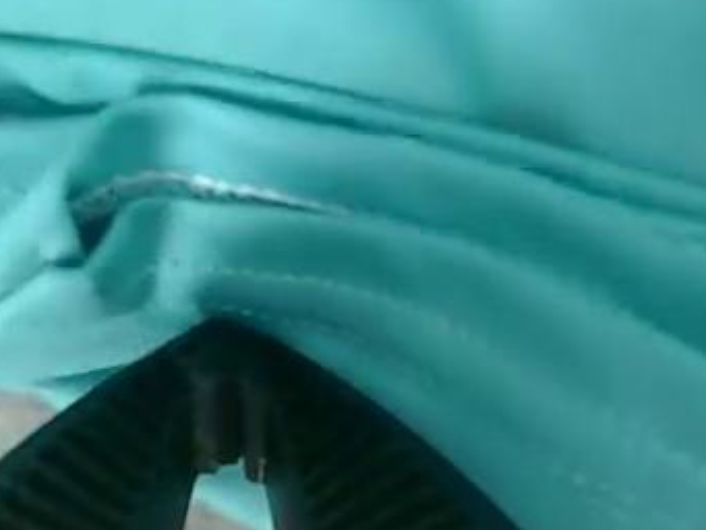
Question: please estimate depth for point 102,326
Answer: About 0.121 m.

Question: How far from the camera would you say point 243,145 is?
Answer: About 0.109 m.

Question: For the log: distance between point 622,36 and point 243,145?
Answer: About 0.044 m.

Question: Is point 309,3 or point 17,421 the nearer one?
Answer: Point 309,3.

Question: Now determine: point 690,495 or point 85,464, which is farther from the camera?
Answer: Point 690,495.

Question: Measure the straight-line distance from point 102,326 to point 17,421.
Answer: About 0.030 m.

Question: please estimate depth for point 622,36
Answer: About 0.102 m.

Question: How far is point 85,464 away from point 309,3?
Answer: About 0.055 m.

